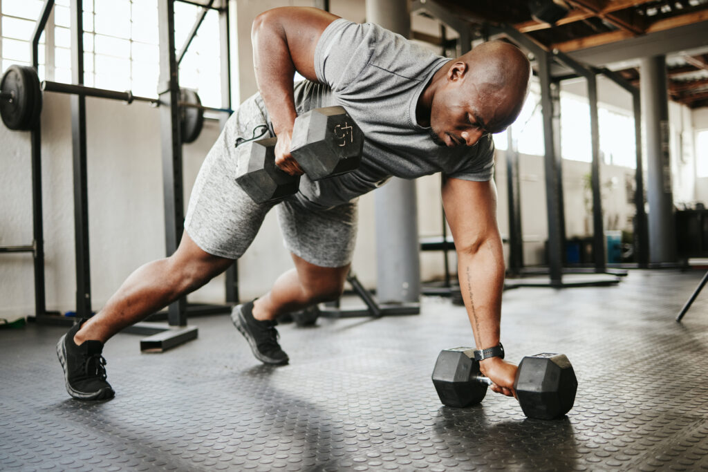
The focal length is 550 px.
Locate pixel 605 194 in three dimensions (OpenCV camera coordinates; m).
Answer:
(4.81, -0.79, 10.52)

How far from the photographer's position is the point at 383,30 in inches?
45.9

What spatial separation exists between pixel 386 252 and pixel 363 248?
1.67 metres

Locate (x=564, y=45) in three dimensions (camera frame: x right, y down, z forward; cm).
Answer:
(262, -237, 685)

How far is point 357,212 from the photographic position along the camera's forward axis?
5.40ft

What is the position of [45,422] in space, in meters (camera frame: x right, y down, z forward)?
(-0.69, 0.42, 1.23)

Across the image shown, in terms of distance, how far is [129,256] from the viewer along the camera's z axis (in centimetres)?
375

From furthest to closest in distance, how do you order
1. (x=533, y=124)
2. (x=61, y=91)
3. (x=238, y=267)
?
(x=533, y=124), (x=238, y=267), (x=61, y=91)

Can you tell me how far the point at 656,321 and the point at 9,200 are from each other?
3605 mm

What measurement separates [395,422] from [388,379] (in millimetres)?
419

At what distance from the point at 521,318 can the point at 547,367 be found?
1822 mm

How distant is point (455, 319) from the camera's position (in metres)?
2.95

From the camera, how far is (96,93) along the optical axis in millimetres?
2652

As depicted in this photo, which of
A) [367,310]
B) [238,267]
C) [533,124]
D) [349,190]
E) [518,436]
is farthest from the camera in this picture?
[533,124]

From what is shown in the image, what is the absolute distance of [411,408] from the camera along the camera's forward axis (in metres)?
1.27

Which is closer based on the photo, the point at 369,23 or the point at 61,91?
the point at 369,23

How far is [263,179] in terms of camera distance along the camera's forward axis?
3.80ft

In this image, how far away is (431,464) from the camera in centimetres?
91

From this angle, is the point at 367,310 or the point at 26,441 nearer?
the point at 26,441

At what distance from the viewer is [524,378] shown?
114 cm

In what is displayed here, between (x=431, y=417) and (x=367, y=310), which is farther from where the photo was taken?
(x=367, y=310)

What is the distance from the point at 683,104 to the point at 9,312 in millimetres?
14456

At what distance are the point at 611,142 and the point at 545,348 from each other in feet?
34.4
